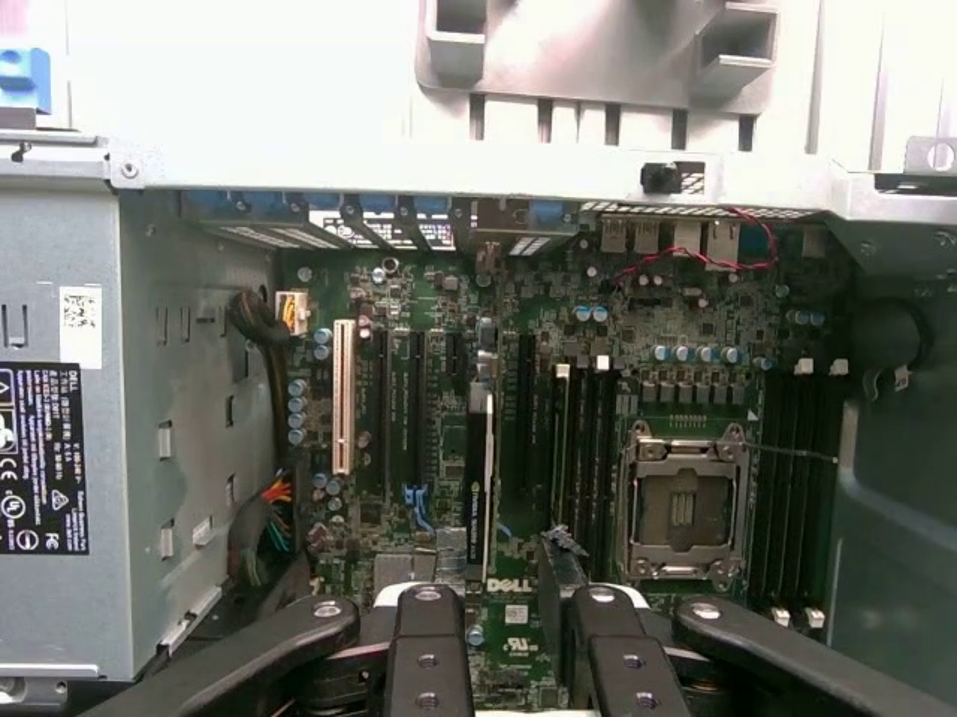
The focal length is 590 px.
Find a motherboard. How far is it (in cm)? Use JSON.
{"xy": [494, 404], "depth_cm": 26.7}
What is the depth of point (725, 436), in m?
0.341
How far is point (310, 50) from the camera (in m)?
0.333
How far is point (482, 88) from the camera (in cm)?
33.7
